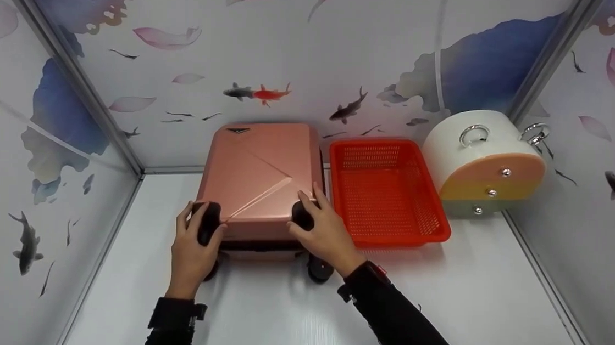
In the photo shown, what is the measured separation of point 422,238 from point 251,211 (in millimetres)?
405

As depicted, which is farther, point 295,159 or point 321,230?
point 295,159

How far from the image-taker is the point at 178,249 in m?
0.570

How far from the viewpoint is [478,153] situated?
2.262 feet

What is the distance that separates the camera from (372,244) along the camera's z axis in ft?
2.340

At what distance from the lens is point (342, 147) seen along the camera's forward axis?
36.91 inches

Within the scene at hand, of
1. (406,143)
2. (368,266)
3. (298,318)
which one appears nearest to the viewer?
(368,266)

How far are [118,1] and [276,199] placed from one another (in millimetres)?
569

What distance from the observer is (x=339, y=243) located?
559 mm

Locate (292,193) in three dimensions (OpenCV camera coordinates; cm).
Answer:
(-3.4, 4.7, 66.2)

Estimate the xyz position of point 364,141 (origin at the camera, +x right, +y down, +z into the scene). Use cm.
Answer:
(18.3, -10.0, 94.4)

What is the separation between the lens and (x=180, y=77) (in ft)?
2.566

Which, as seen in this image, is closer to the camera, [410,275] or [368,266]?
[368,266]

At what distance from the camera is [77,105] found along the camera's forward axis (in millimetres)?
756

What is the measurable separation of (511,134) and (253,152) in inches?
24.11

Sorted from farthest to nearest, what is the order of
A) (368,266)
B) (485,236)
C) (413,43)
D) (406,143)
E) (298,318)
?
(406,143), (485,236), (413,43), (298,318), (368,266)

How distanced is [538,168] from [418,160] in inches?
10.78

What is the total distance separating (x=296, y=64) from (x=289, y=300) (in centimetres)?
60.0

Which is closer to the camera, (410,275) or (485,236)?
(410,275)

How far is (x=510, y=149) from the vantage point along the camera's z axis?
2.240 ft

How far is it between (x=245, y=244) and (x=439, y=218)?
1.550ft

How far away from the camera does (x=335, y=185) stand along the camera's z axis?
805 mm

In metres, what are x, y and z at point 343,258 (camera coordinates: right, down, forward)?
(0.065, 0.158, 0.541)
